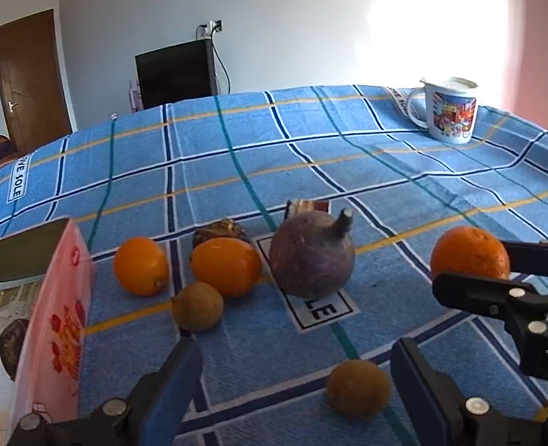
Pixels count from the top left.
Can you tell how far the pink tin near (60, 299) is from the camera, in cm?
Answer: About 14.7 cm
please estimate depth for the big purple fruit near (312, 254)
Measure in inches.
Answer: About 6.2 in
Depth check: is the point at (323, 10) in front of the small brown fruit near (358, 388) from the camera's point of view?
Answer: No
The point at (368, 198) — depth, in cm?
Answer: About 27.7 cm
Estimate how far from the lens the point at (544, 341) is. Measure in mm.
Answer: About 67 mm
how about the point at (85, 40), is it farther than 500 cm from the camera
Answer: No
